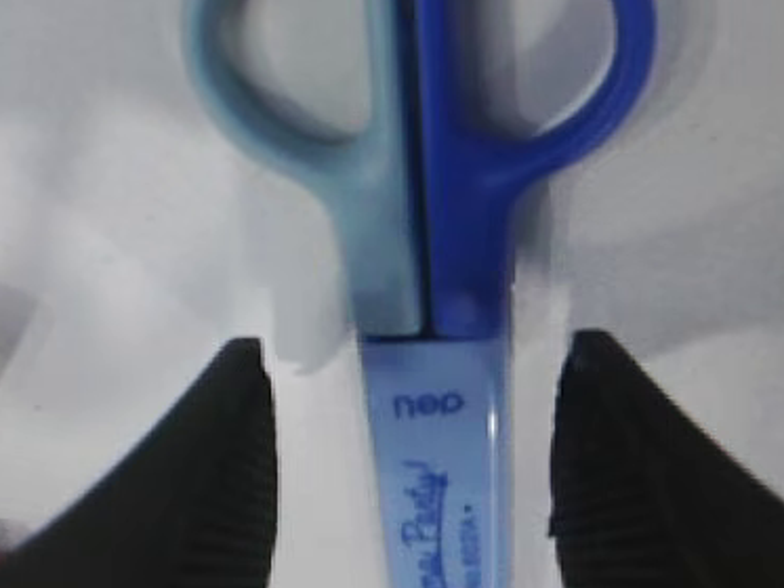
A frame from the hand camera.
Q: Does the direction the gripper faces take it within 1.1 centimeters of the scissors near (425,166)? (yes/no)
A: no
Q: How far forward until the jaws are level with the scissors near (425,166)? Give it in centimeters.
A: 0.6 centimeters
